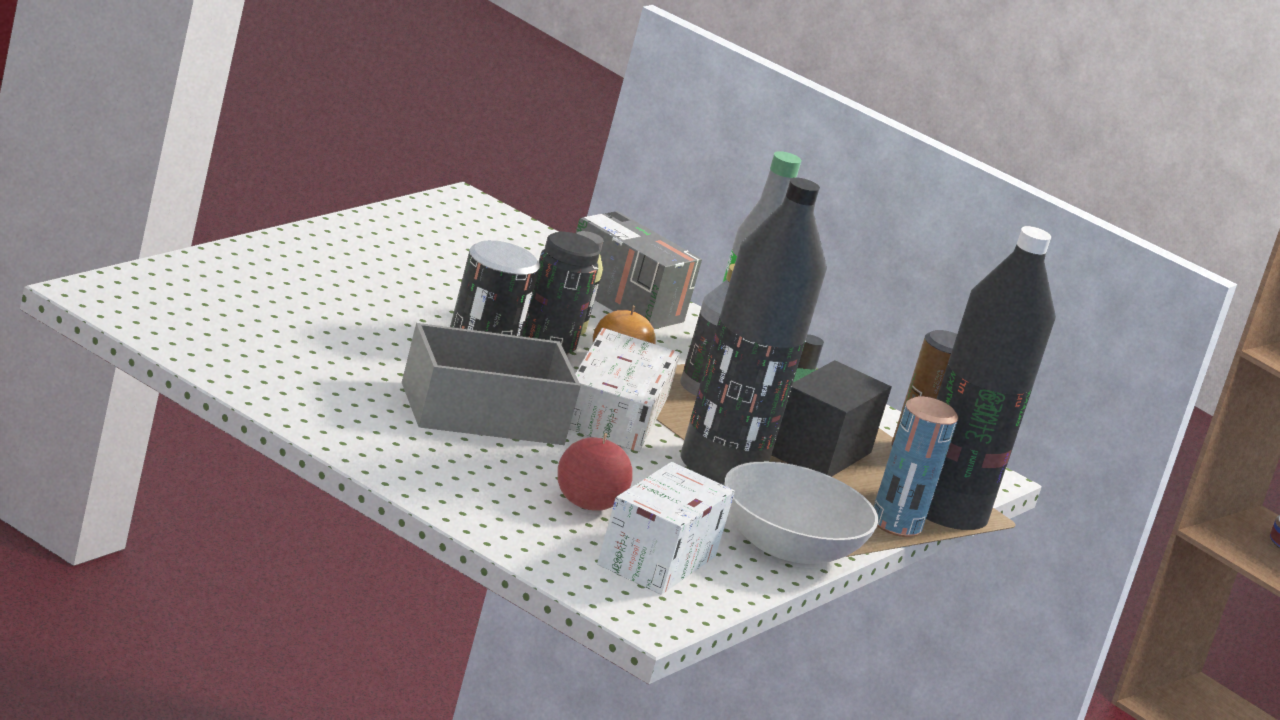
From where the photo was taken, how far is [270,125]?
6566 mm

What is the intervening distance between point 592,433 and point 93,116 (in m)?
1.443

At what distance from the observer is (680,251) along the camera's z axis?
3740 mm

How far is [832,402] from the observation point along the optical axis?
3.462m

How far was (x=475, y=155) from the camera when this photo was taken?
669.8 centimetres

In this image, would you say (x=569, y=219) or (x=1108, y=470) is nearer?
(x=1108, y=470)

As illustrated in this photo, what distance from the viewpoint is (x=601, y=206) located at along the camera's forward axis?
4.253m

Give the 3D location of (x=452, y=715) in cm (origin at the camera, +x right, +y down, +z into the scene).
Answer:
(-25.8, 48.8, 471.7)

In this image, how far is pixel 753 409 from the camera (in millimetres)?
3381

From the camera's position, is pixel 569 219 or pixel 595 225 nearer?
pixel 595 225

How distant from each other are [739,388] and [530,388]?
205 millimetres

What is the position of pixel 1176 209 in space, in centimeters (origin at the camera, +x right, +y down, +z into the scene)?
(100.5, -28.2, 643.2)

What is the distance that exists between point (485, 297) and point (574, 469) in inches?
12.42

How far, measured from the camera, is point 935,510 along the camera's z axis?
3.450 metres

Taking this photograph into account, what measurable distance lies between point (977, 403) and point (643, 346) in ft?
1.192

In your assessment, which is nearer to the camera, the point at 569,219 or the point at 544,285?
the point at 544,285

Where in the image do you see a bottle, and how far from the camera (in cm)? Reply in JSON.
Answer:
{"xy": [992, 380], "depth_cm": 338.8}

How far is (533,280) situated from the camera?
11.531 ft
